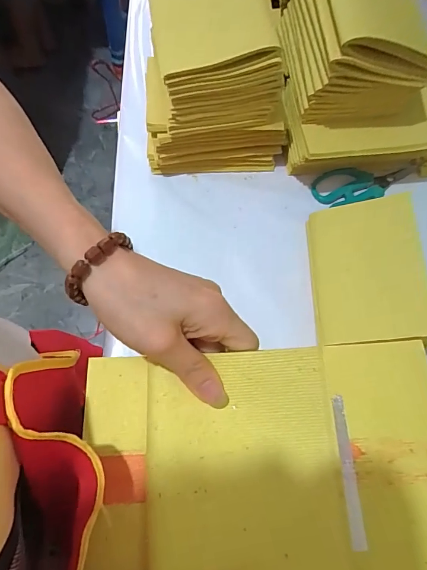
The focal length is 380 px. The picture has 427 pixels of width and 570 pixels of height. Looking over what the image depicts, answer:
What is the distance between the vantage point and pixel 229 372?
233mm

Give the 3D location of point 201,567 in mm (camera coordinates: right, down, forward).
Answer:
(-6, 149, 199)

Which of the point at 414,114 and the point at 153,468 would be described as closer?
the point at 153,468

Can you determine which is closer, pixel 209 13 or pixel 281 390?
pixel 281 390

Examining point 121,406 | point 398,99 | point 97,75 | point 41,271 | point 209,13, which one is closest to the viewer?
point 121,406

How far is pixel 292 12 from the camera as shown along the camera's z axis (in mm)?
493

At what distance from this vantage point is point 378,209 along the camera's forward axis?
0.423m

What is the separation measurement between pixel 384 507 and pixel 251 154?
401 millimetres

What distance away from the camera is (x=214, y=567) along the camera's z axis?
200 millimetres

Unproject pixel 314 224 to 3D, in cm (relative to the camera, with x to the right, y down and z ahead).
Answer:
(12.1, -7.3, 45.2)

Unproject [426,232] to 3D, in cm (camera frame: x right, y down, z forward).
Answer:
(29.9, -7.4, 52.9)

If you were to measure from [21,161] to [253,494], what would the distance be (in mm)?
245

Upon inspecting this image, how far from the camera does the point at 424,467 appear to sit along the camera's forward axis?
0.234 m

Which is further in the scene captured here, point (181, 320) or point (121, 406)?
point (121, 406)

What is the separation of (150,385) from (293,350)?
9.0 centimetres

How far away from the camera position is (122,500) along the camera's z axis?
0.736 ft

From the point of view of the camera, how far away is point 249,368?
0.230m

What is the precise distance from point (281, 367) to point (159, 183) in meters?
0.349

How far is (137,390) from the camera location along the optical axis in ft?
0.813

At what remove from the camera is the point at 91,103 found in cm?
167.0

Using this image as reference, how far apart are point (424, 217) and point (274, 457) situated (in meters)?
0.442

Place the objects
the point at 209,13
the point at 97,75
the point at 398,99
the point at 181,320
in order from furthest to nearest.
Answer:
the point at 97,75 → the point at 209,13 → the point at 398,99 → the point at 181,320

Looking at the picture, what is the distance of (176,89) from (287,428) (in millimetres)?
336
